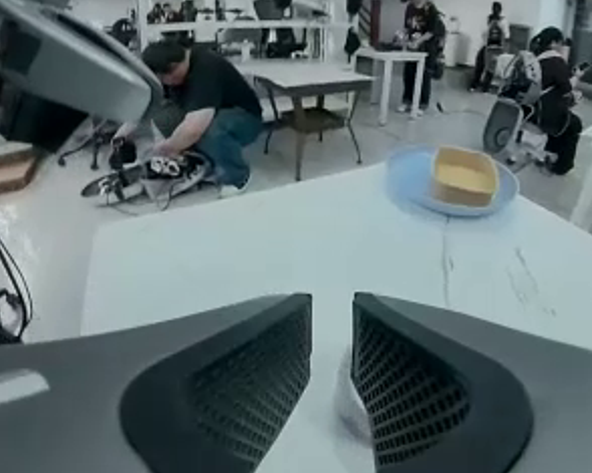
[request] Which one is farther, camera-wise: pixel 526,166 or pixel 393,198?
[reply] Pixel 526,166
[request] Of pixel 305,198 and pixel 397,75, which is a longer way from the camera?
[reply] Pixel 397,75
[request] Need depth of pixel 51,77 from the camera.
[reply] 0.4 feet
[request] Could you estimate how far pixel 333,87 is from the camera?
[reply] 5.4 feet
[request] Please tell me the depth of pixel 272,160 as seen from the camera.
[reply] 7.5 feet
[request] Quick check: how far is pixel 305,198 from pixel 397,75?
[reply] 12.9 feet
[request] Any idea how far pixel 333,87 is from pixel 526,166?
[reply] 6.0 feet
